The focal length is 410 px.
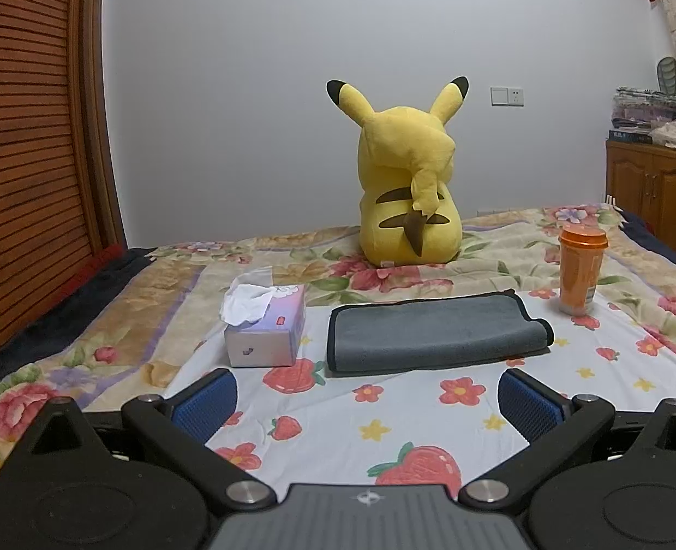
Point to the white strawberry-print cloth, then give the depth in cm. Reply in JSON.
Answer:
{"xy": [411, 425], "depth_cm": 38.9}

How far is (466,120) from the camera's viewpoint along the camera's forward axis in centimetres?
172.1

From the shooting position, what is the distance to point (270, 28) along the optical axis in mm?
1579

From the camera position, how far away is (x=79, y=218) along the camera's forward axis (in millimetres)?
831

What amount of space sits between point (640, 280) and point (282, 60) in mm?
1630

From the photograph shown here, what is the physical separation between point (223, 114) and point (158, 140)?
354 millimetres

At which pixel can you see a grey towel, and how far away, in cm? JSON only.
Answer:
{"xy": [434, 335], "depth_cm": 53.0}

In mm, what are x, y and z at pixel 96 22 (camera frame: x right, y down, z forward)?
(-1227, -1237, 1454)

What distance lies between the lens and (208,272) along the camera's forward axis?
3.011 ft

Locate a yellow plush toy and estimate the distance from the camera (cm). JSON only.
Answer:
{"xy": [407, 195], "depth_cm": 84.6}

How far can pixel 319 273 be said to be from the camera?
906 mm

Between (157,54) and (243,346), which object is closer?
(243,346)

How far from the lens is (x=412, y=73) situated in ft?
5.418

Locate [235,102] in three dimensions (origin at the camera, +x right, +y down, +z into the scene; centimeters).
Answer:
(-48.0, -78.1, 170.0)

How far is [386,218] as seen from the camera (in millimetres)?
858

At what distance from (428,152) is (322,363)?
494 millimetres

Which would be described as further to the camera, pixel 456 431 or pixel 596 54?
pixel 596 54

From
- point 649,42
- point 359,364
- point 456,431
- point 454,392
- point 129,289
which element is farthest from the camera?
point 649,42

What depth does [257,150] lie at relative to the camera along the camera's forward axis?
5.840ft

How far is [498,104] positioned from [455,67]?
267 mm

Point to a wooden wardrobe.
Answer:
(11, 119)

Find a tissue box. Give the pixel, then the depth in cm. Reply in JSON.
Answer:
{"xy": [265, 327], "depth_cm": 50.7}

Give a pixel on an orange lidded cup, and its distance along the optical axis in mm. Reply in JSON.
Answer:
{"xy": [579, 270], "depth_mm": 534}
